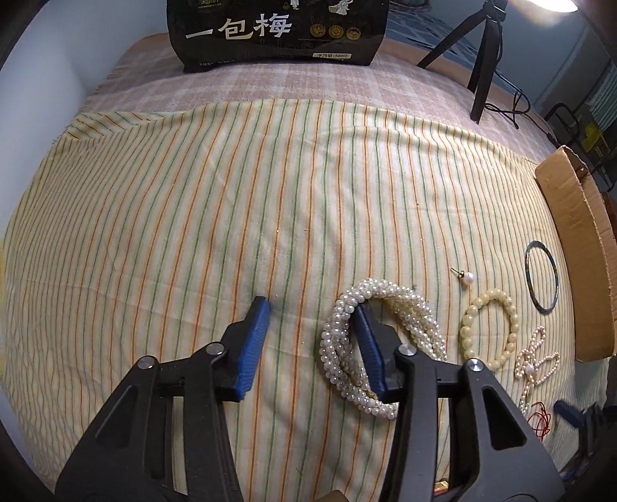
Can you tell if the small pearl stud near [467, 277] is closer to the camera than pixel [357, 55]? yes
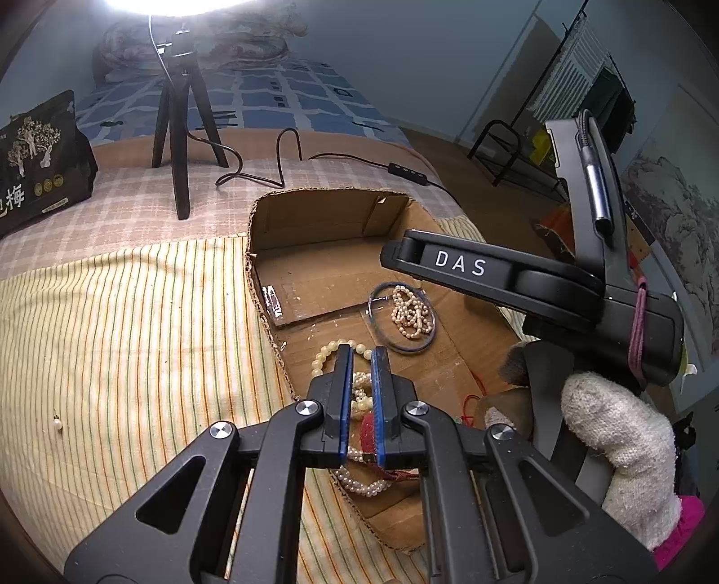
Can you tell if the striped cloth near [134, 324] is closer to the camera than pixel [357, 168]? yes
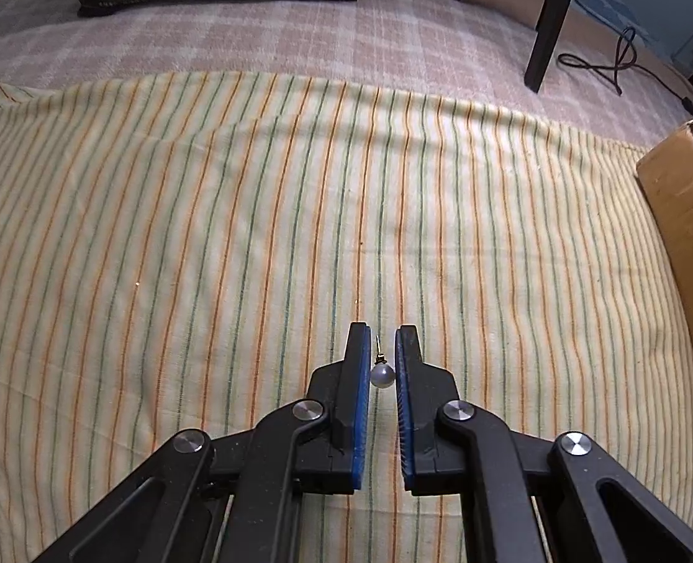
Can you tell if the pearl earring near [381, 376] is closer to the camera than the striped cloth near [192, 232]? yes
